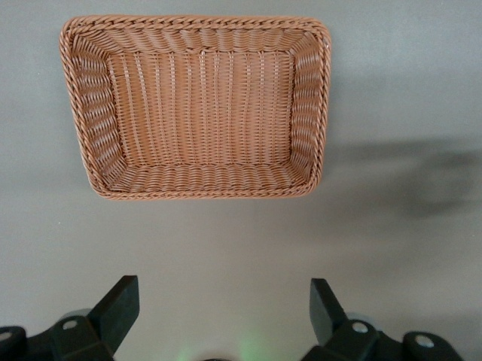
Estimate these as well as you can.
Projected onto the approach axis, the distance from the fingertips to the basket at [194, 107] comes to 30cm.
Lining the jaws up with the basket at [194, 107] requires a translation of 6cm left and 15cm up.
